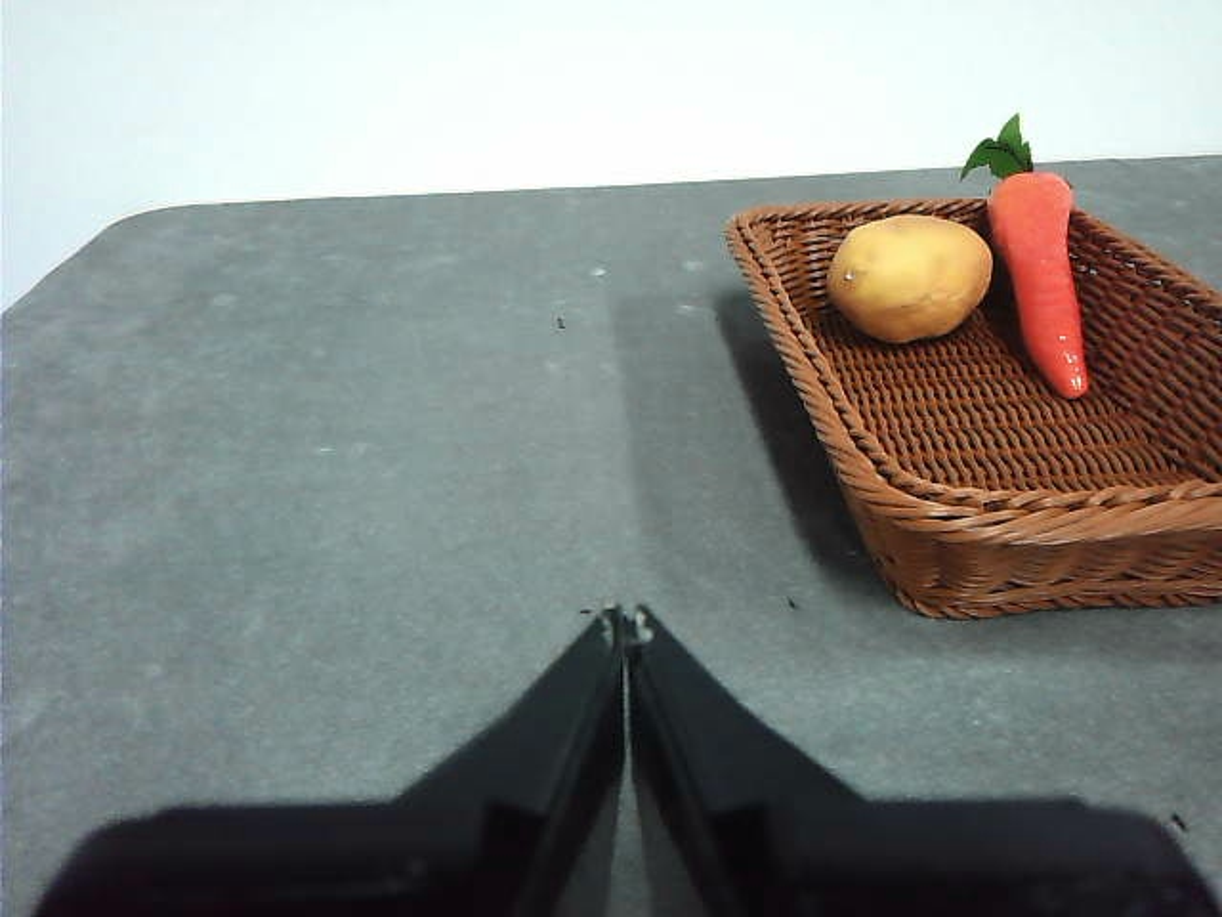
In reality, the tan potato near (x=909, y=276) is 77 millimetres wide.
